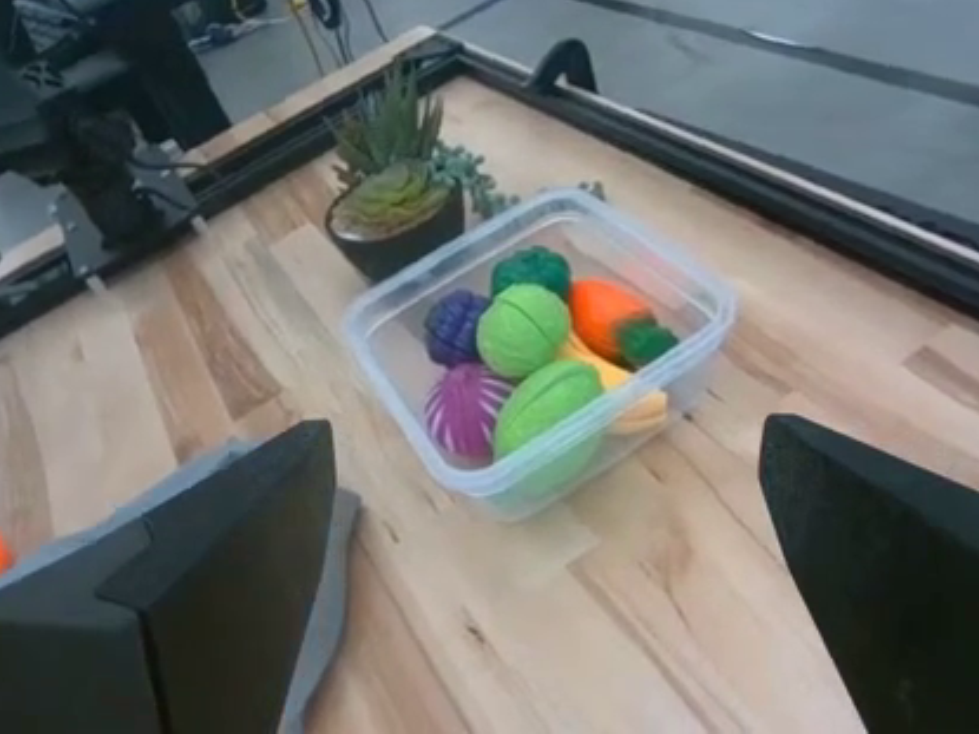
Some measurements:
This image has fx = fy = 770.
forward TCP travel left to the round green toy vegetable near (534, 265)	339 mm
